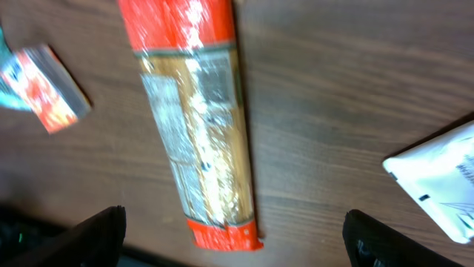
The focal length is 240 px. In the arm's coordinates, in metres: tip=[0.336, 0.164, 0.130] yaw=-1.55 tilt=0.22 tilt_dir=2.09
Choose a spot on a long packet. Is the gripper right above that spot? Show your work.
Long packet: at (180, 30)
Where the gripper would land: (266, 95)
Gap right in the picture ≈ -0.060 m
Gap up in the picture ≈ 0.054 m
Picture right, in the arm's axes = (cos(yaw), sin(yaw)) = (cos(-1.55), sin(-1.55)) = (0.021, -1.000)
Picture up, in the arm's axes = (-sin(yaw), cos(yaw)) = (1.000, 0.021)
Move = gap right × picture right + gap up × picture up = -0.060 × (0.021, -1.000) + 0.054 × (1.000, 0.021) = (0.053, 0.061) m
New position = tip + move = (0.336, 0.164) + (0.053, 0.061) = (0.389, 0.225) m
Length of the move = √(0.053² + 0.061²) = 0.081 m
Lined up (within 0.02 m)? 0.081 ≥ 0.02, so no
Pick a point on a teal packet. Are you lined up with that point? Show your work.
Teal packet: at (12, 102)
Where the gripper would land: (266, 95)
Gap right in the picture ≈ -0.263 m
Gap up in the picture ≈ -0.024 m
Picture right, in the arm's axes = (cos(yaw), sin(yaw)) = (cos(-1.55), sin(-1.55)) = (0.021, -1.000)
Picture up, in the arm's axes = (-sin(yaw), cos(yaw)) = (1.000, 0.021)
Move = gap right × picture right + gap up × picture up = -0.263 × (0.021, -1.000) + (-0.024) × (1.000, 0.021) = (-0.030, 0.262) m
New position = tip + move = (0.336, 0.164) + (-0.030, 0.262) = (0.306, 0.426) m
Length of the move = √((-0.030)² + 0.262²) = 0.264 m
Lined up (within 0.02 m)? 0.264 ≥ 0.02, so no
